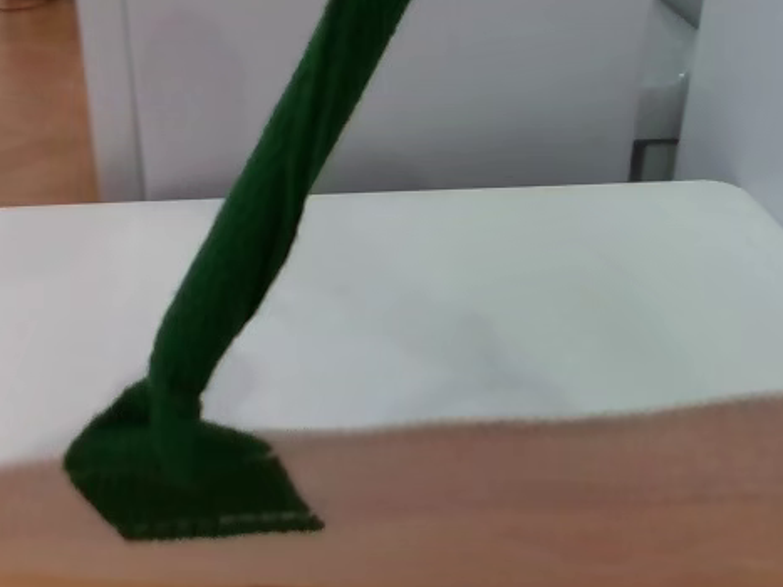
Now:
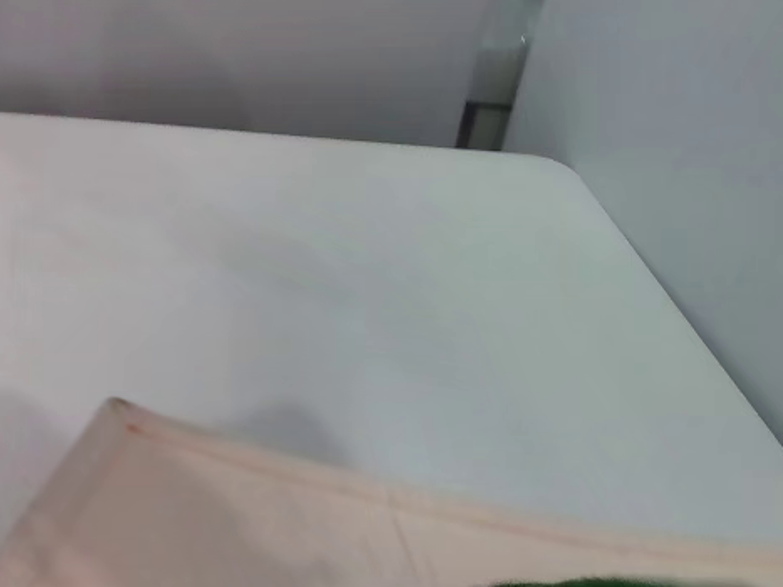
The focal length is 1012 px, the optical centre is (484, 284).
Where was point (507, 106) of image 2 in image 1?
[673, 139]
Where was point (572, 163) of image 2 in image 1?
[740, 182]
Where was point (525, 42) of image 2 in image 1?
[684, 78]
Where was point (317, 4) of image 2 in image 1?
[491, 71]
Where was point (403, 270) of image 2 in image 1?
[589, 291]
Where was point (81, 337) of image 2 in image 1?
[327, 369]
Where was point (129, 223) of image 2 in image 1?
[354, 276]
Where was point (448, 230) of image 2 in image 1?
[627, 253]
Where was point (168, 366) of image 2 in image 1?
[399, 386]
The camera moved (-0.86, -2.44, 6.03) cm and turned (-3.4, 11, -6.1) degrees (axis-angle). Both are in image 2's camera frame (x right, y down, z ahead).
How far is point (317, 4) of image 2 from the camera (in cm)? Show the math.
Match in image 1: (491, 71)
Lens distortion: small
Corrected for the turn = (491, 71) rotated by (3.4, -11, 6.1) degrees = (320, -5)
Disparity in y = -5 - 4 = -9 px, too small to triangulate
Estimated depth ≈ 67.9 cm
